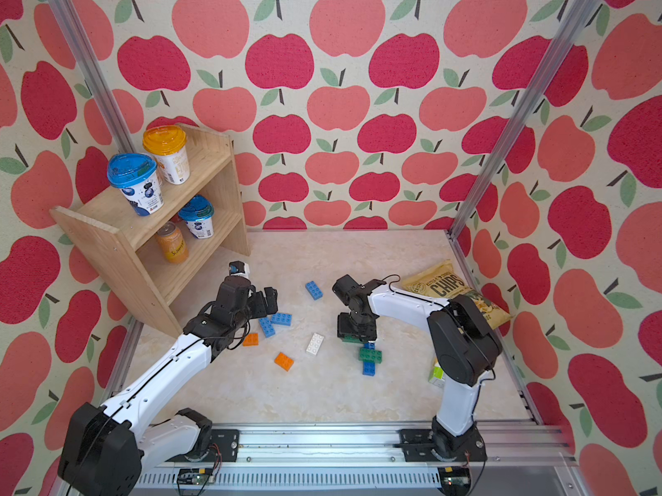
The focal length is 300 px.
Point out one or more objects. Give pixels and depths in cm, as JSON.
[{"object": "orange lid yogurt cup", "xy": [166, 141], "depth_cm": 66.3}, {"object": "small blue lid cup", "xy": [197, 213], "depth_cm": 84.9}, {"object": "blue lid yogurt cup", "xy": [139, 180], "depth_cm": 59.7}, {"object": "wooden shelf unit", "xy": [159, 263], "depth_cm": 85.8}, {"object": "orange drink can", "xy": [173, 244], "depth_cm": 79.9}, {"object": "white lego brick", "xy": [314, 347], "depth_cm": 90.4}]
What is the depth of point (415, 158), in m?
1.032
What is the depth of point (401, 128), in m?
0.959
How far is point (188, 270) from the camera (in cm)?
84.4
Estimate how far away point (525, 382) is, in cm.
89.8
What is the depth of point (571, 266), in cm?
73.8
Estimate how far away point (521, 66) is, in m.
0.818
